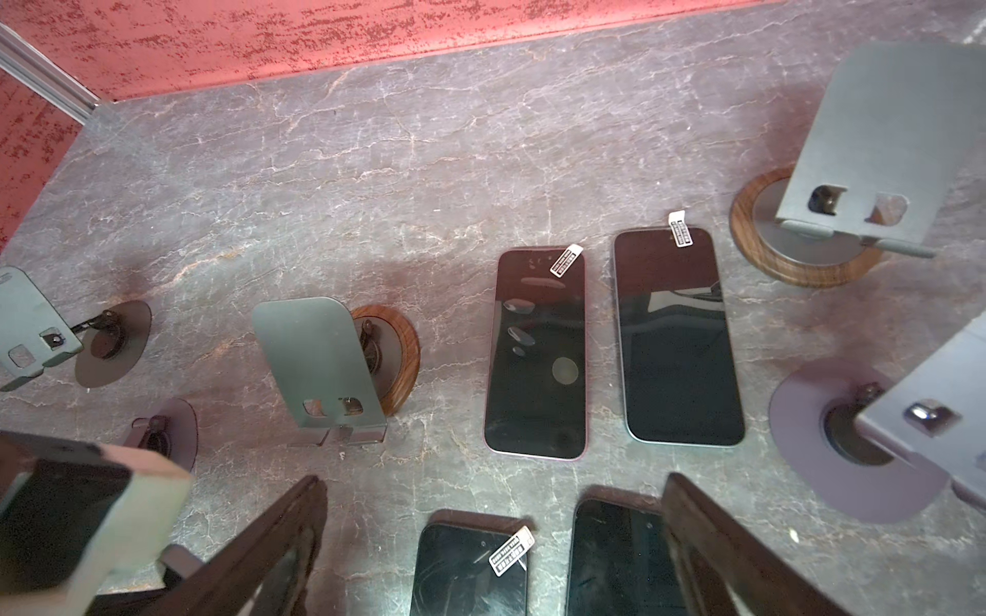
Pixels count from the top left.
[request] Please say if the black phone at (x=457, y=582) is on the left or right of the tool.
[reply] Should be left.
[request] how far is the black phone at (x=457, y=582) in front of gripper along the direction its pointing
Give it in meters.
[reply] About 0.056 meters, forward only.
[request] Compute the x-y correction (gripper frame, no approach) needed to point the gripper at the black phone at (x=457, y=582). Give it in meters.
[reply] Move the gripper 0.017 meters left and 0.157 meters down.
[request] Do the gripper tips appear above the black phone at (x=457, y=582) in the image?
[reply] Yes.
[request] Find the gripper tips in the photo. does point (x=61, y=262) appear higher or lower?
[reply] Point (x=61, y=262) is higher in the photo.
